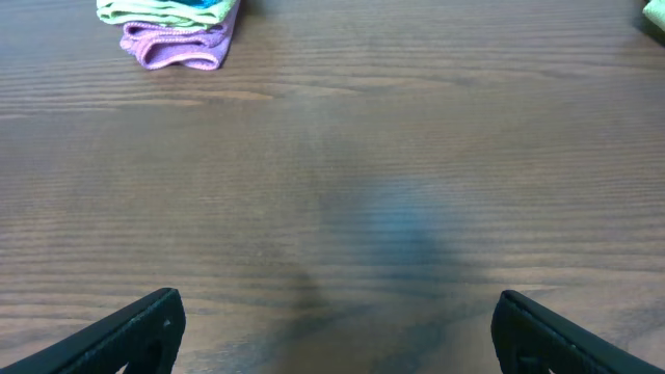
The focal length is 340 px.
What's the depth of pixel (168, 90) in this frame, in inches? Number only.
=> 12.1
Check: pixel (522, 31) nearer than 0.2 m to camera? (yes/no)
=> No.
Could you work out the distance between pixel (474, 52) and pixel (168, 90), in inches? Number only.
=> 11.4
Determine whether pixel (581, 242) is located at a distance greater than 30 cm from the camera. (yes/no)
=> No.
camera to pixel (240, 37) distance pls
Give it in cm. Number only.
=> 35.1
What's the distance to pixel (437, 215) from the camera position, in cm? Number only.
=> 22.4
